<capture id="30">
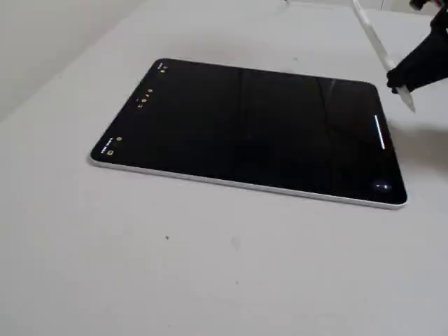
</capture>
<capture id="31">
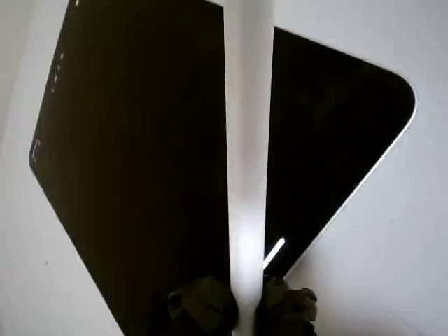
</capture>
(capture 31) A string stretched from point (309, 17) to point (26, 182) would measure 336 mm.
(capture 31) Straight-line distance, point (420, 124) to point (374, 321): 88 mm.
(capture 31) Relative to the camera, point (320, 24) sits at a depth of 118 mm.
